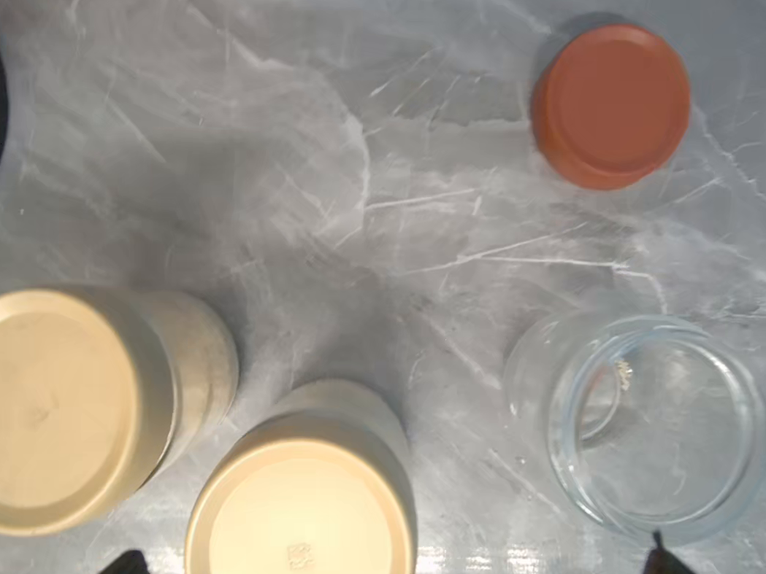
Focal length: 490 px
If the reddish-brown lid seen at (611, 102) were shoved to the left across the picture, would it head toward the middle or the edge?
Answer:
the middle
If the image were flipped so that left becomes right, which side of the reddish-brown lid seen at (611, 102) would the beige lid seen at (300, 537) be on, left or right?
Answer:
right
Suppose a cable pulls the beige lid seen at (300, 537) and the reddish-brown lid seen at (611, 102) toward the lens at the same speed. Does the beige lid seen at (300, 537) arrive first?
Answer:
yes
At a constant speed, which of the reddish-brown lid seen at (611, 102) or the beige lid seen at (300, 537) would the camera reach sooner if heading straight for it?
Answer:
the beige lid
